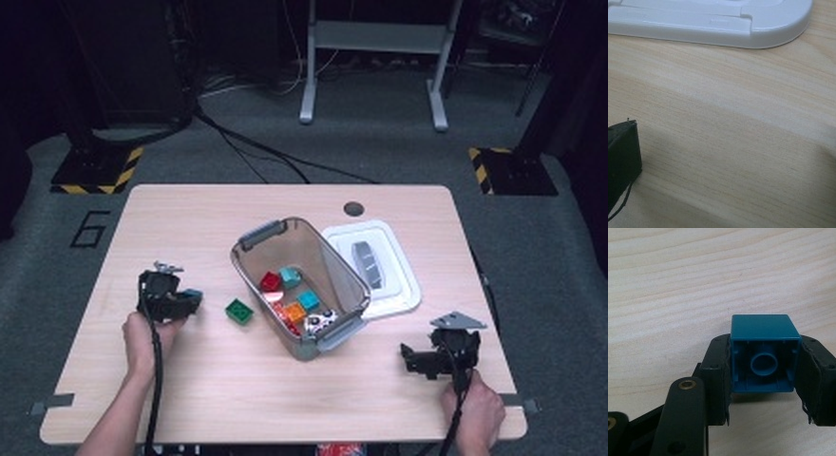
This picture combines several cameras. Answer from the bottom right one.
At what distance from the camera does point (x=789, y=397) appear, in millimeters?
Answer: Point (x=789, y=397) sits about 112 millimeters away.
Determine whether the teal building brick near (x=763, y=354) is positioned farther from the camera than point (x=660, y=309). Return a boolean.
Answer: false
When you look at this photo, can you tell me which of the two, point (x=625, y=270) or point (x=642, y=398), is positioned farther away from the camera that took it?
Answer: Point (x=625, y=270), I'd say.
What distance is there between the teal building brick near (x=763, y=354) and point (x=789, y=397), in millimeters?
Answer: approx 44 millimeters
